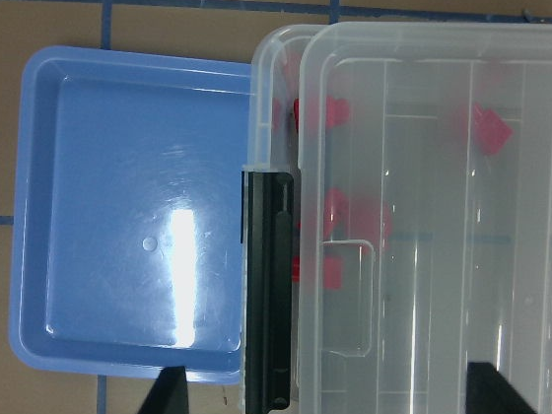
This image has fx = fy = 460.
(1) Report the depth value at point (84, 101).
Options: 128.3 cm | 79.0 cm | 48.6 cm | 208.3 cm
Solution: 48.6 cm
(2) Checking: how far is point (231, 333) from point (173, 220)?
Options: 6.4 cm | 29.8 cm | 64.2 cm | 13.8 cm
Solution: 13.8 cm
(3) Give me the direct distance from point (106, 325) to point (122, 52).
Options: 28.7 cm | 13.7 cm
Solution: 28.7 cm
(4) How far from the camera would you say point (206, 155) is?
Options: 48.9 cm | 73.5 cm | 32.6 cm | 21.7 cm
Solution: 48.9 cm
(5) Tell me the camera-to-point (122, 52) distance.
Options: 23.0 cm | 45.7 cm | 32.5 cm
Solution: 45.7 cm
